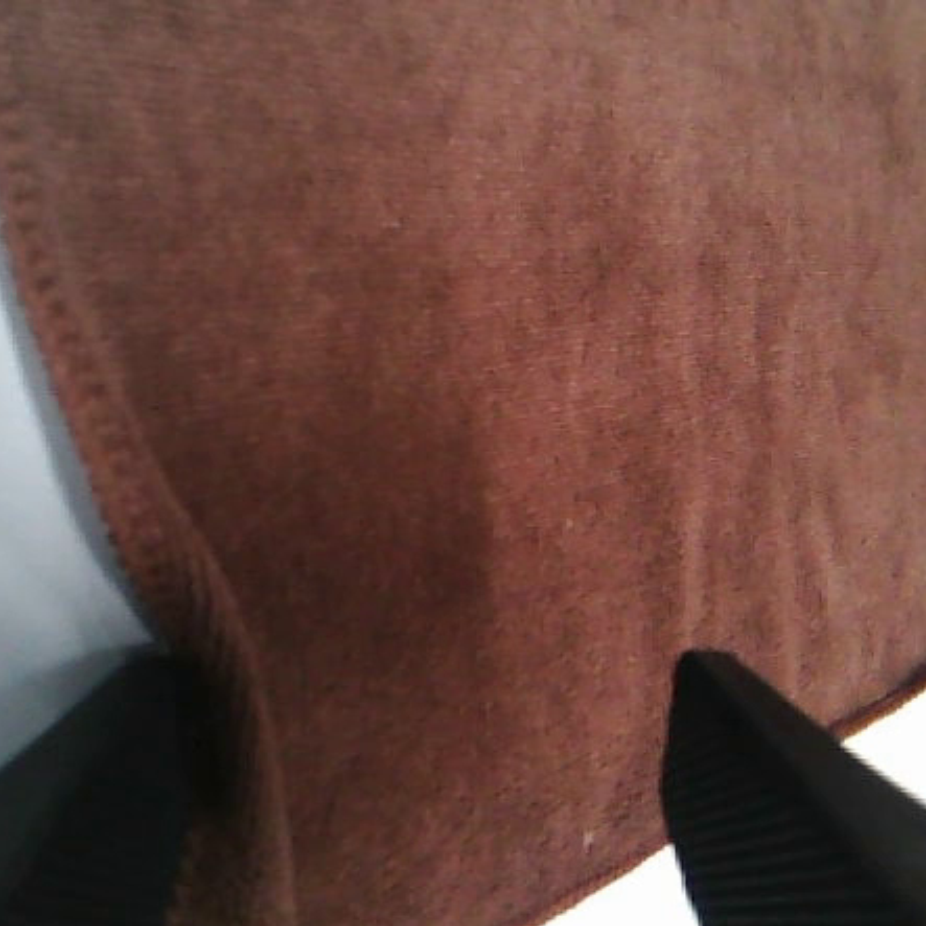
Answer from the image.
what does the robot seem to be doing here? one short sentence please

it seems to be handling a piece of cloth, maybe to fold or move it.

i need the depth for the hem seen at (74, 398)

4.5 inches

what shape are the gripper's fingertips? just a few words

tapered with blunt, rounded tips

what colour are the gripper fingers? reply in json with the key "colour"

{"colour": "black"}

